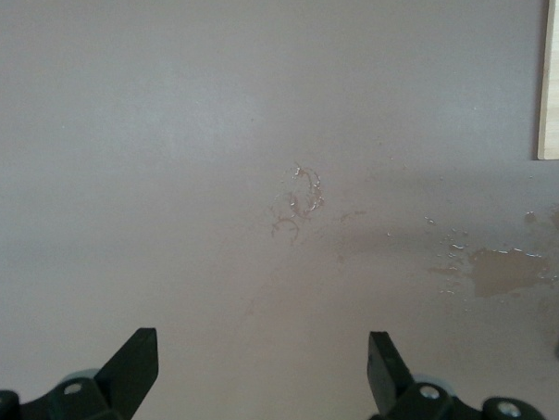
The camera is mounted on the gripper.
**Question:** Checking: how far is the spot at (243, 313) from my camera right now?
**Answer:** That's 603mm.

**Question:** Q: distance between the spot at (22, 384) and the spot at (276, 109)?
**Answer:** ~678mm

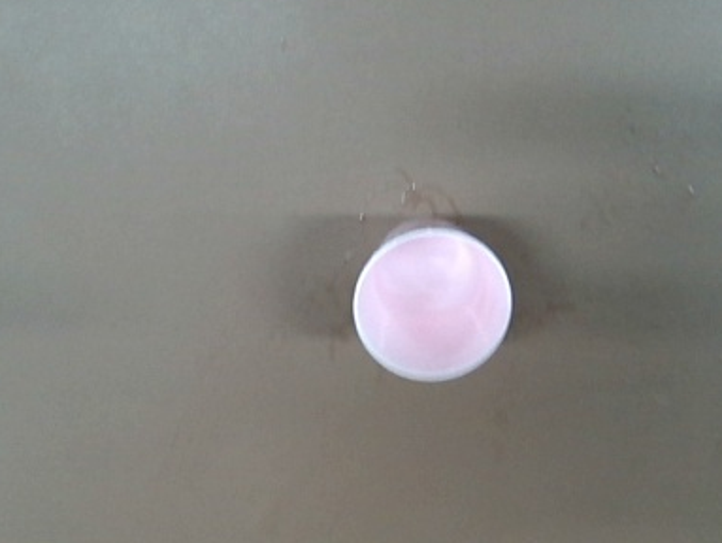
**Question:** Checking: how far is the spot at (464, 498) from my camera right now?
**Answer:** That's 480mm.

**Question:** Q: distance between the spot at (464, 498) and the spot at (319, 355)?
**Answer:** ~141mm

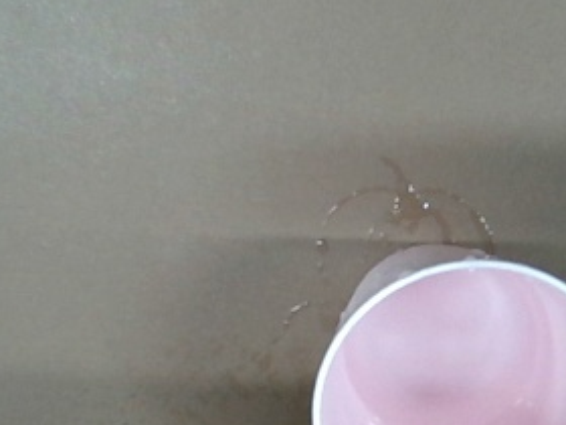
**Question:** Checking: how far is the spot at (451, 49) from my camera right now?
**Answer:** That's 255mm.

**Question:** Q: distance between the spot at (31, 256) and the spot at (15, 43)?
**Answer:** ~69mm

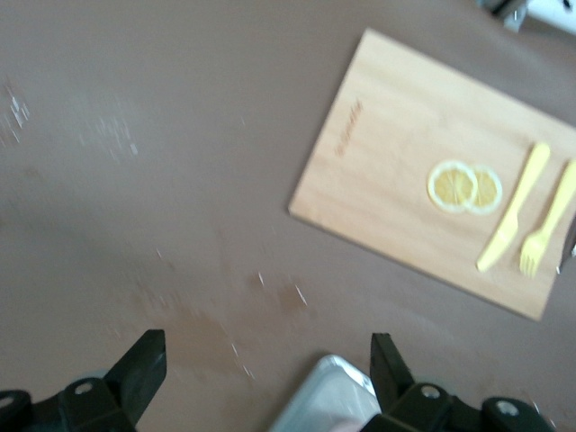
**Question:** Checking: how far is the spot at (194, 256) from my camera right now?
**Answer:** That's 401mm.

**Question:** Q: distance between the spot at (59, 310) and the spot at (65, 251)?
**Answer:** ~65mm

